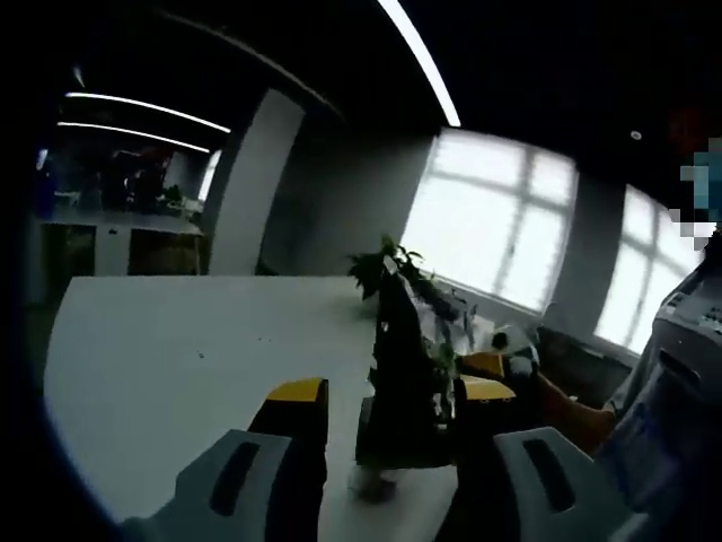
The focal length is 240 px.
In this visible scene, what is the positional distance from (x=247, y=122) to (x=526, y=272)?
3.438 m

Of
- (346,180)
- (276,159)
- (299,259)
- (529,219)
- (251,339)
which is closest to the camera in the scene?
(251,339)

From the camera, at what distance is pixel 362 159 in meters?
2.823

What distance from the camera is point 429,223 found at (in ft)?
8.369

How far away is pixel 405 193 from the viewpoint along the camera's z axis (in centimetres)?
263.0

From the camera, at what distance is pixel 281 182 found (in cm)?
326.5

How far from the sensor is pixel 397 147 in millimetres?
2664

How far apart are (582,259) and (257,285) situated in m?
2.766

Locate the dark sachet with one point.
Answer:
[401, 374]

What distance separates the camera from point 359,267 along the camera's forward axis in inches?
45.06

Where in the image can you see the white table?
[168, 350]

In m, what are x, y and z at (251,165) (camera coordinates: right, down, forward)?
(-1.495, -1.256, 2.154)

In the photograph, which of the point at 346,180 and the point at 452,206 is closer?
the point at 452,206

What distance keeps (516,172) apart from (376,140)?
178.6 centimetres

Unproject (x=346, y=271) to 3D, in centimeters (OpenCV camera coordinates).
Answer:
(-45.9, -7.6, 289.1)

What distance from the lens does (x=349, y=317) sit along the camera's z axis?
1.018 metres

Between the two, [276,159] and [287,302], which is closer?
[287,302]

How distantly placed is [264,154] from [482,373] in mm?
2943

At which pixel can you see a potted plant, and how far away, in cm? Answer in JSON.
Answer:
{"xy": [368, 272], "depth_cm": 111.1}

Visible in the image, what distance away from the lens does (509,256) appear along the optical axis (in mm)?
2232
